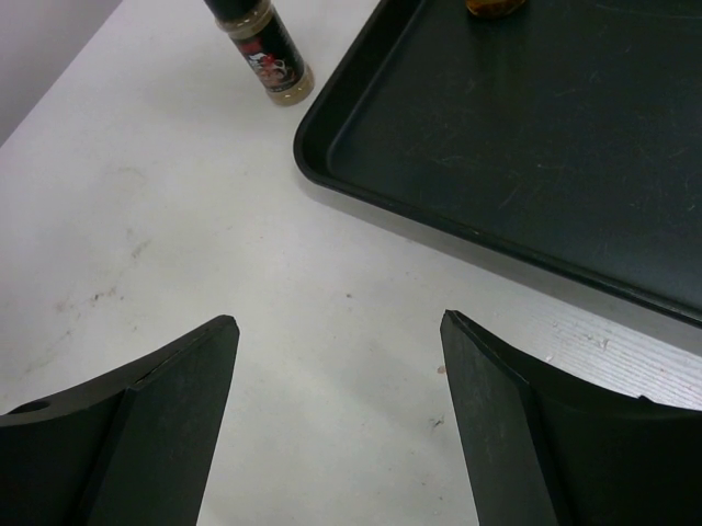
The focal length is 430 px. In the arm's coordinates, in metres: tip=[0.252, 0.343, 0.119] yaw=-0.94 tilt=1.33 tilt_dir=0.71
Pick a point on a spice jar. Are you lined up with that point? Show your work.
Spice jar: pixel (252, 24)
Spot straight below the gripper: (405, 376)
Offset right in the picture ≈ -0.067 m
Offset up in the picture ≈ 0.215 m
Picture right, in the arm's axes = (cos(yaw), sin(yaw)) = (cos(-0.94), sin(-0.94)) = (0.590, -0.808)
Picture up, in the arm's axes = (-sin(yaw), cos(yaw)) = (0.808, 0.590)
Move = offset right × picture right + offset up × picture up = -0.067 × (0.590, -0.808) + 0.215 × (0.808, 0.590) = (0.134, 0.181) m
Target = tip + move = (0.252, 0.343) + (0.134, 0.181) = (0.386, 0.524) m
Distance to move = √(0.134² + 0.181²) = 0.225 m
Lined up (within 0.02 m)? 0.225 ≥ 0.02, so no
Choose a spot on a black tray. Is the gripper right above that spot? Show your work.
Black tray: pixel (534, 134)
Spot straight below the gripper: (405, 376)
Offset right in the picture ≈ 0.091 m
Offset up in the picture ≈ 0.137 m
Picture right, in the arm's axes = (cos(yaw), sin(yaw)) = (cos(-0.94), sin(-0.94)) = (0.590, -0.808)
Picture up, in the arm's axes = (-sin(yaw), cos(yaw)) = (0.808, 0.590)
Move = offset right × picture right + offset up × picture up = 0.091 × (0.590, -0.808) + 0.137 × (0.808, 0.590) = (0.164, 0.007) m
Target = tip + move = (0.252, 0.343) + (0.164, 0.007) = (0.416, 0.350) m
Distance to move = √(0.164² + 0.007²) = 0.164 m
Lined up (within 0.02 m)? 0.164 ≥ 0.02, so no
